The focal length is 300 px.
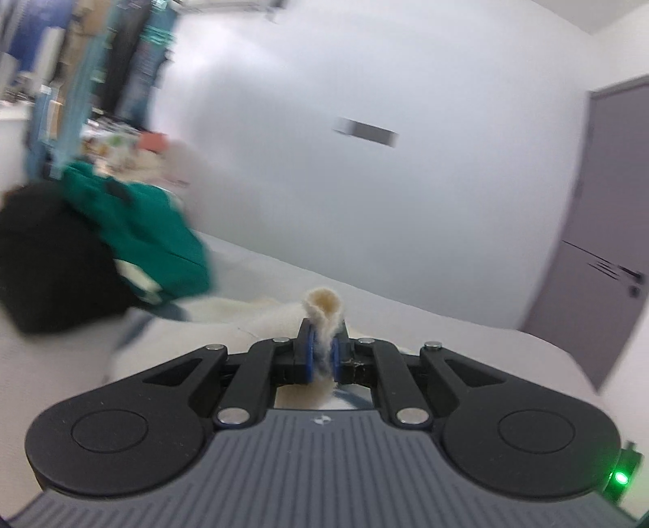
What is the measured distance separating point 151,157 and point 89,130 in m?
0.473

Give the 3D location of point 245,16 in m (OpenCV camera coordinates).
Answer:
(-0.577, -1.683, 1.585)

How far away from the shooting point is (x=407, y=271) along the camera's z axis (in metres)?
1.801

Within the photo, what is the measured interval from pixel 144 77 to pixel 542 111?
245.0 cm

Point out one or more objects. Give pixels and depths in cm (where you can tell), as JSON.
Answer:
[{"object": "green garment", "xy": [150, 228], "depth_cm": 52.3}, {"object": "grey door", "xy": [600, 252]}, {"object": "black garment", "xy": [53, 260]}]

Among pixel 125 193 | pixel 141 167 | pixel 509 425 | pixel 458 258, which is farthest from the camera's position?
pixel 458 258

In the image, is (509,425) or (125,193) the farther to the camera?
(125,193)

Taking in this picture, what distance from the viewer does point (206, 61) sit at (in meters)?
1.715

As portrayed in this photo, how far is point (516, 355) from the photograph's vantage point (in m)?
0.695

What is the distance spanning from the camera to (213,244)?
91.3cm

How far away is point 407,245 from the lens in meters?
1.771

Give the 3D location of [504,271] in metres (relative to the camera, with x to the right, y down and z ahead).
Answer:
(1.124, 0.106, 1.664)

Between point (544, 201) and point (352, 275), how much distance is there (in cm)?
135.3

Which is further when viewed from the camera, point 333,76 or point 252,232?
point 252,232

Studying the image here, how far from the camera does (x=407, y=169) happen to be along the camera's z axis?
168.2cm

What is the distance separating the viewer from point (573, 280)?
1.222 metres

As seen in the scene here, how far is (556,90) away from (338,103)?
1496 millimetres

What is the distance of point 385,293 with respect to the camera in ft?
6.095
